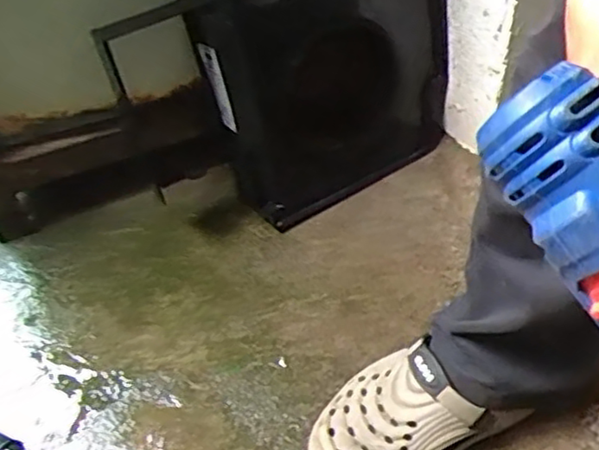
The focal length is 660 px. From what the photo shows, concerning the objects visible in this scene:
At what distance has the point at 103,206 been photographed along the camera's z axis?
3.163 ft

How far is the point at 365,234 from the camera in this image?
883mm

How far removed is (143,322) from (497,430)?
43.4 centimetres

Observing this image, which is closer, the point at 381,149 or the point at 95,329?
the point at 95,329

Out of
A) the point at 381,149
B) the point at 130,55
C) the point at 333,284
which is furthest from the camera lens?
the point at 381,149

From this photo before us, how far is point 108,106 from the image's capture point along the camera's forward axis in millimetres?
867

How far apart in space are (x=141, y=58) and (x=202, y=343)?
341mm

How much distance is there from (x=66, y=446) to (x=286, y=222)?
1.241ft

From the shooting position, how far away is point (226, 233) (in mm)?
914

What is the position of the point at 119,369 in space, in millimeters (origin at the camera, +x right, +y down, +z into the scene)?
(-211, 169, 786)

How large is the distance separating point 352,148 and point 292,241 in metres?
0.154

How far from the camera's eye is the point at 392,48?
888mm

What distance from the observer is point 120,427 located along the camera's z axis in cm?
72.9

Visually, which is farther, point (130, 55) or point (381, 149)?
point (381, 149)

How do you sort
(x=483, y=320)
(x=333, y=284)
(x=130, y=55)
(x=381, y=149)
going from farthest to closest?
(x=381, y=149) → (x=333, y=284) → (x=130, y=55) → (x=483, y=320)

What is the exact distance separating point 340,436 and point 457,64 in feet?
1.725

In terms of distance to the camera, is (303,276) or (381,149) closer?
(303,276)

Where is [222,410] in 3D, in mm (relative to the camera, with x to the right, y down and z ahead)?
(-85, 205, 734)

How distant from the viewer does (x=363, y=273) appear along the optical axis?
0.842 metres

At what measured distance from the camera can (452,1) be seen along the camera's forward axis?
2.790 feet

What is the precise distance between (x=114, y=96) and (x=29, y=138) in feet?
0.453

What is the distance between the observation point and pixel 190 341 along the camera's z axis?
799mm

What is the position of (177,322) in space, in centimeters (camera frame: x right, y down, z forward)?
(-15.0, 12.0, 82.2)
